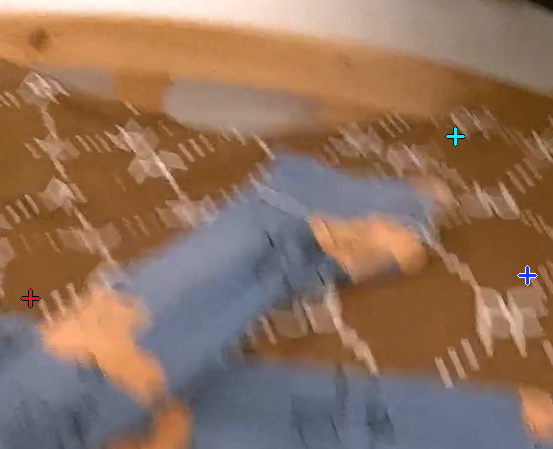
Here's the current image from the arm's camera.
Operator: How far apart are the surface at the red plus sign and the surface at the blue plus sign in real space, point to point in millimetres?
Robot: 269 millimetres
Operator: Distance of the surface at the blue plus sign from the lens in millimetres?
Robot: 279 millimetres
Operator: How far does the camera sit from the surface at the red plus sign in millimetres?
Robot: 286 millimetres
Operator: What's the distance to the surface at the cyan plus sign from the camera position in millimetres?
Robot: 420 millimetres
